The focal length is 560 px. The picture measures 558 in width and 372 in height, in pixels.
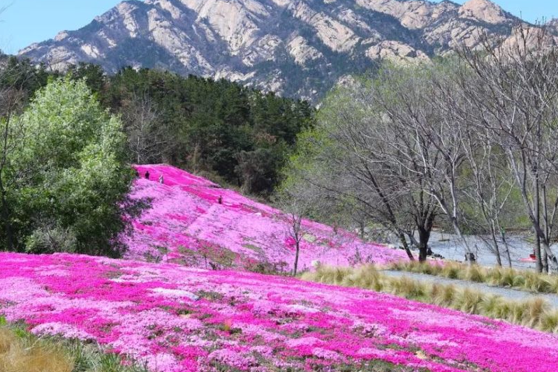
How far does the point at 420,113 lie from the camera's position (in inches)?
772

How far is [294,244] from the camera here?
30793mm

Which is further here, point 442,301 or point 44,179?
point 44,179

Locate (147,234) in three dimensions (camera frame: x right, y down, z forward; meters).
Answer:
(-6.33, 2.36, 26.70)

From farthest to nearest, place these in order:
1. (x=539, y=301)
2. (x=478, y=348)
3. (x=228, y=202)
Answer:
(x=228, y=202) > (x=539, y=301) > (x=478, y=348)

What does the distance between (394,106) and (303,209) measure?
7.05m

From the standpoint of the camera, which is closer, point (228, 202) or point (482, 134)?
point (482, 134)

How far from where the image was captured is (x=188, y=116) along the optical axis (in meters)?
71.5

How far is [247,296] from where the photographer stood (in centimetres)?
1033

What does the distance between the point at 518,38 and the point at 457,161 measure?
636cm

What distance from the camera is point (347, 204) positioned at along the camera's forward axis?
25557 mm

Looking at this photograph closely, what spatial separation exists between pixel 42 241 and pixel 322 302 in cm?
1236

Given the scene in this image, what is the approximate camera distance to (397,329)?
8.66 meters

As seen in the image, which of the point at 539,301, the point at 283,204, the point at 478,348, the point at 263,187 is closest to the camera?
the point at 478,348

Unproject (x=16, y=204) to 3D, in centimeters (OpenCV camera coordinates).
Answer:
(-958, 69, 2012)

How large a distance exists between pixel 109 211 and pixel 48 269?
32.6ft

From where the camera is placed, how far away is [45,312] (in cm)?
799

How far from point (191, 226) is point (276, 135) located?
4406 centimetres

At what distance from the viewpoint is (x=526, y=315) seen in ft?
40.0

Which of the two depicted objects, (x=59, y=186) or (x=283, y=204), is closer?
(x=59, y=186)

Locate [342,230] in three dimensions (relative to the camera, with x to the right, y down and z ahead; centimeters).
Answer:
(367, 259, 3228)

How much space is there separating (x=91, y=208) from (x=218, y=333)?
1528 cm

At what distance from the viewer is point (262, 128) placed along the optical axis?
72630 millimetres
